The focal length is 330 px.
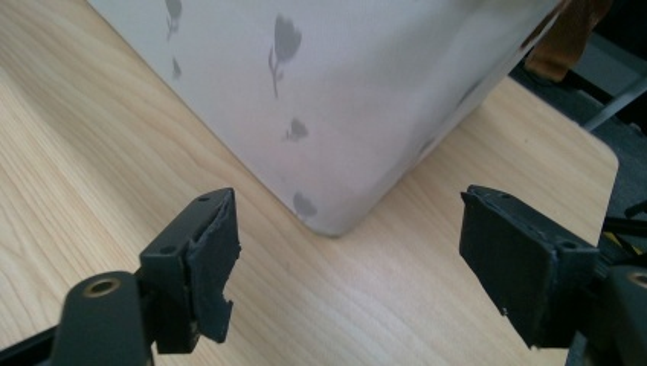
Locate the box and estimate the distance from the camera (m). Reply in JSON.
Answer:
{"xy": [344, 99], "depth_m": 0.143}

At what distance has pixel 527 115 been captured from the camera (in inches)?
14.61

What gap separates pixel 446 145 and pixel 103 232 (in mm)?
278

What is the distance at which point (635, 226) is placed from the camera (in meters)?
1.160

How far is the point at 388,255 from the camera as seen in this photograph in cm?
23.3

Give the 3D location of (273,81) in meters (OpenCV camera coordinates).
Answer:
(-0.024, -0.050, 0.165)

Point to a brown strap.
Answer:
(569, 37)

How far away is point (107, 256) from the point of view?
18.7cm

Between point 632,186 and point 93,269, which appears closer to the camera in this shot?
point 93,269

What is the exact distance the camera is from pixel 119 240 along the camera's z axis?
0.634ft

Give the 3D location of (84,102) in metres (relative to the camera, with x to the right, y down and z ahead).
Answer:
(-0.170, -0.057, 0.235)

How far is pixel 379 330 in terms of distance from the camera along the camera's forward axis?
0.670ft

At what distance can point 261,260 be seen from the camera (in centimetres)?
20.9

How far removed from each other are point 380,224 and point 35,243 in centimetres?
21.0

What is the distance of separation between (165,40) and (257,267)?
162 millimetres

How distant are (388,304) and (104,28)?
316mm

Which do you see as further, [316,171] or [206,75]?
[206,75]

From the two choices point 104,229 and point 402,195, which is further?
point 402,195

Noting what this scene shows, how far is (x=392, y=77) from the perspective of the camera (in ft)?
0.409
